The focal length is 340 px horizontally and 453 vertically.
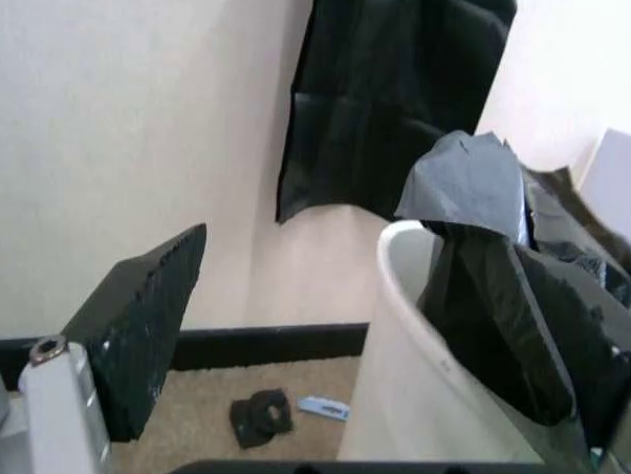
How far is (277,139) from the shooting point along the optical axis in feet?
1.422

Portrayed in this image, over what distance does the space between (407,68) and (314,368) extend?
14.98 inches

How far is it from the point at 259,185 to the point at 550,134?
1.941ft

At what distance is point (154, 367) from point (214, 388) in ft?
1.407

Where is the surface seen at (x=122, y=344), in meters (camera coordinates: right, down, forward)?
(-0.042, 0.018, 0.074)

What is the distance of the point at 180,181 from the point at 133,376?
34.9 centimetres

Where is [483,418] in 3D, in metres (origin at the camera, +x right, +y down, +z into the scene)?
(0.088, 0.071, 0.175)

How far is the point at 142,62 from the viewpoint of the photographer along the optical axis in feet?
1.116

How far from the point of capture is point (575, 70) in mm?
633

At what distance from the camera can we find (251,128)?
412mm

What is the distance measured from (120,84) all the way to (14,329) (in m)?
0.243

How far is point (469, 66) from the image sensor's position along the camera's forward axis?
43.6 centimetres

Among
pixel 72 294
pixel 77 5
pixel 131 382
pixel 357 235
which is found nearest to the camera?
pixel 131 382

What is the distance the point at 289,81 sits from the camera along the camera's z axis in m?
0.413

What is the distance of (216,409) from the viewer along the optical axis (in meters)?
0.459

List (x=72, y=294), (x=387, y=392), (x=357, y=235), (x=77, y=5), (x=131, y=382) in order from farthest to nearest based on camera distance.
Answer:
(x=357, y=235) > (x=72, y=294) > (x=77, y=5) > (x=387, y=392) > (x=131, y=382)

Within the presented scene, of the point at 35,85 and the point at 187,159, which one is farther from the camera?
the point at 187,159

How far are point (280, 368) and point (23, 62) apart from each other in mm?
429

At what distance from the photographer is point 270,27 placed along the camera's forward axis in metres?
0.383

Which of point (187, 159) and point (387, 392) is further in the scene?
point (187, 159)

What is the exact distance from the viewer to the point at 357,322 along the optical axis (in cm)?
61.9

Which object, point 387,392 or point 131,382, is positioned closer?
point 131,382

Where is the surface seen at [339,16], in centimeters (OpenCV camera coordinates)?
(2.6, -17.5, 35.7)
